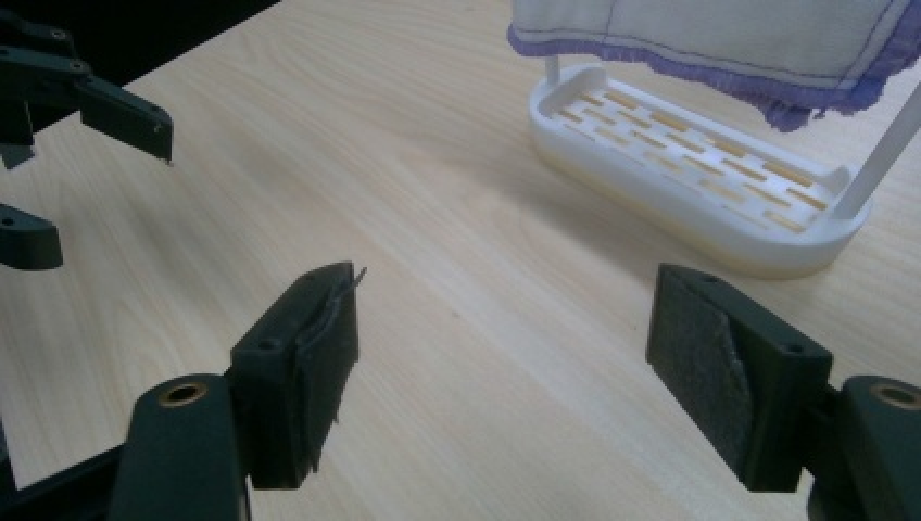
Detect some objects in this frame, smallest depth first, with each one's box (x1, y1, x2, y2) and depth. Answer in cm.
1. white cloth: [508, 0, 921, 126], 14.5 cm
2. white plastic rack: [530, 56, 921, 278], 21.1 cm

